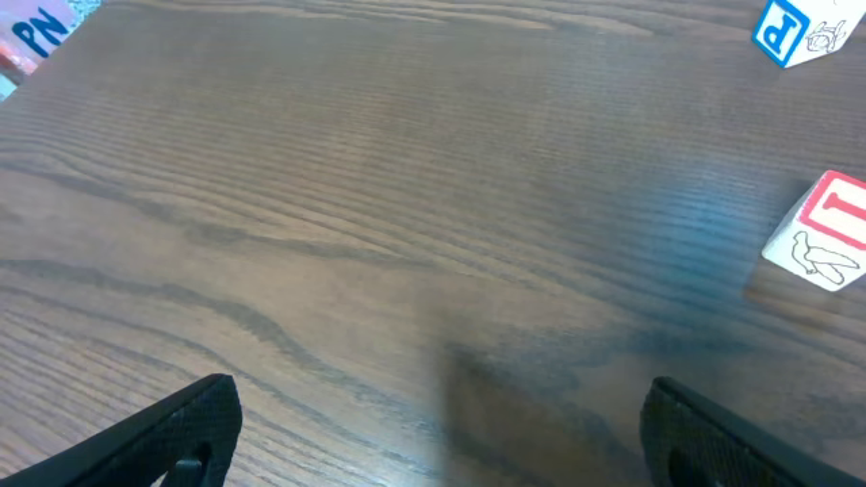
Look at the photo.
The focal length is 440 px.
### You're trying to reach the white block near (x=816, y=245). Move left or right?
Right

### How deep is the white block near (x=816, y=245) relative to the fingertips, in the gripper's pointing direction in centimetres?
About 7.9 cm

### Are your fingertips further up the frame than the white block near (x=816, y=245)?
No

